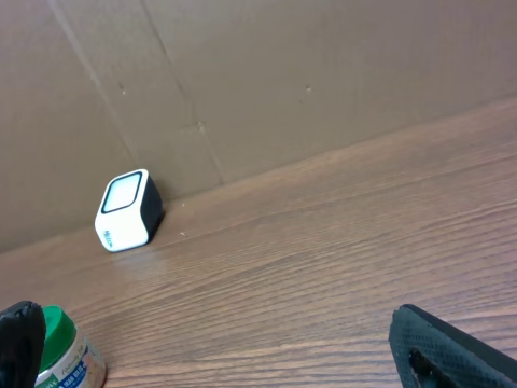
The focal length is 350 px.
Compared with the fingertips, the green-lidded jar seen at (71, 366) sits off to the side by 0.139 m left.
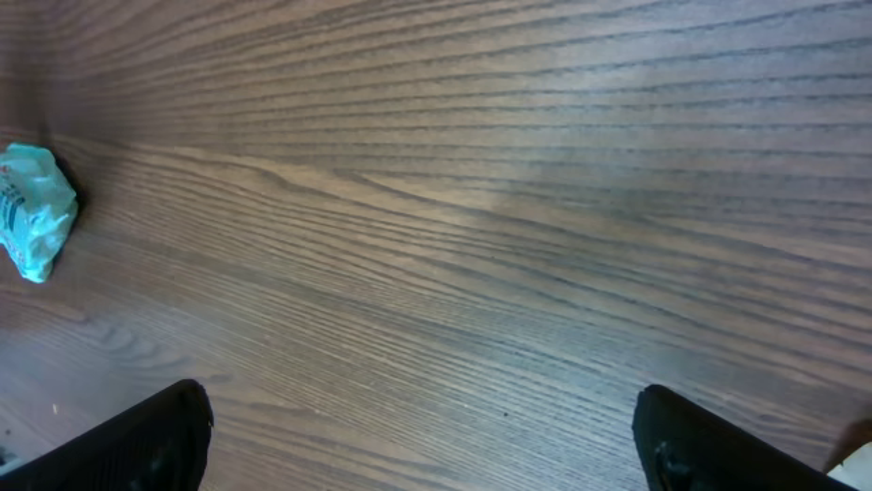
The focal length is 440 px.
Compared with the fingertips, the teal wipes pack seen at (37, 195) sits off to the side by 0.307 m left.
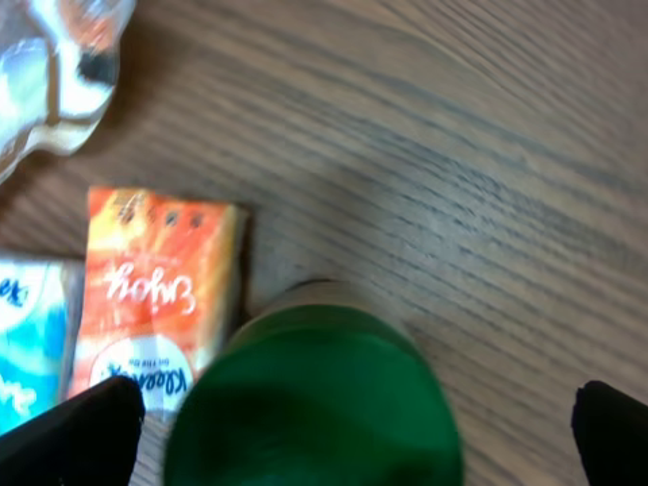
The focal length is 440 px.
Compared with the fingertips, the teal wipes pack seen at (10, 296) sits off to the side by 0.118 m left.
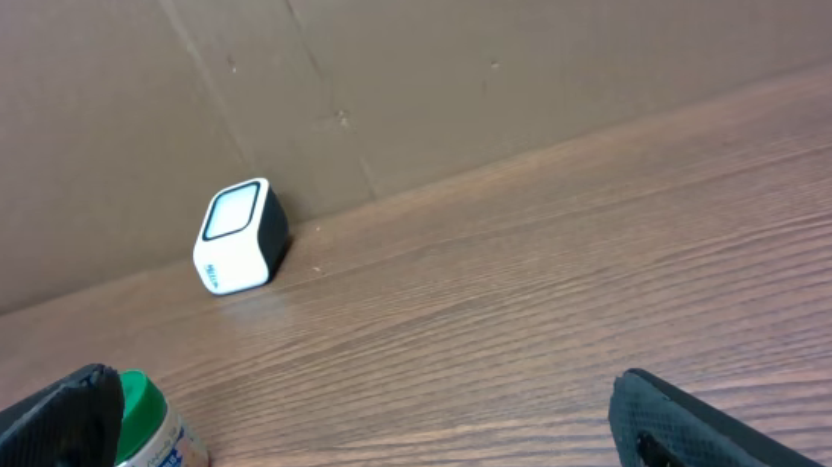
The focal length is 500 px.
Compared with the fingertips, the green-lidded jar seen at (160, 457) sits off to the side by 0.139 m left.
